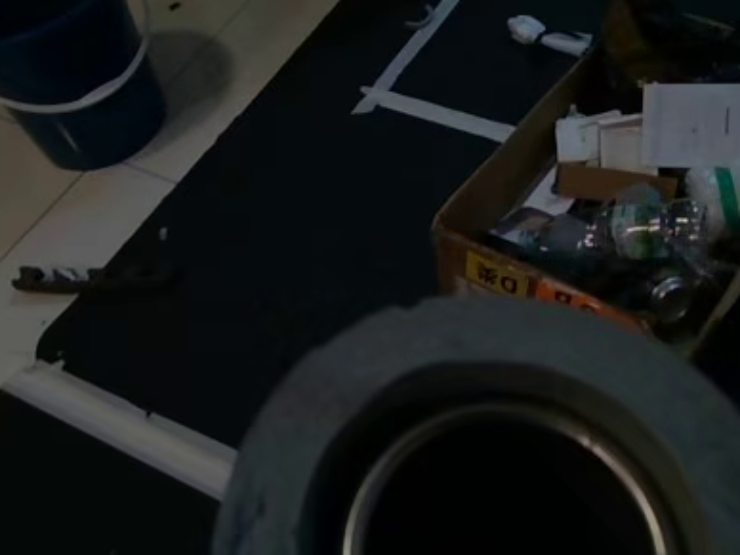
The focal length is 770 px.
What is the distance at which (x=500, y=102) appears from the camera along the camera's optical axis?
103.7 centimetres

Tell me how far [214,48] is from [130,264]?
420mm

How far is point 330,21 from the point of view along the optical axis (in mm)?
1199

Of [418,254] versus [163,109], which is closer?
[418,254]

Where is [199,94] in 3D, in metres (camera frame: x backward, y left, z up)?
(-1.151, 0.256, 0.274)

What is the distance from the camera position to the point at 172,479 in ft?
2.634

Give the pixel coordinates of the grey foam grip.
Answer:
(517, 546)

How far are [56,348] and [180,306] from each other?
0.505 feet

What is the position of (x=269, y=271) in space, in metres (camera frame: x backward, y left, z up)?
(-0.932, 0.121, 0.007)

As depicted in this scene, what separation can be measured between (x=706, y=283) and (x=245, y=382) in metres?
0.482

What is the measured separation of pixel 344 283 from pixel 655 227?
0.357 m

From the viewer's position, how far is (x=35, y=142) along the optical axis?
1073mm

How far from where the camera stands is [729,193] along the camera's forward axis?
2.388ft

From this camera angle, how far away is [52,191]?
3.549 ft

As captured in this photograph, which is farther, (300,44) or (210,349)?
(300,44)

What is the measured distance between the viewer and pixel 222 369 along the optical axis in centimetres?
86.5

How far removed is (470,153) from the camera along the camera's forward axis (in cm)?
99.1
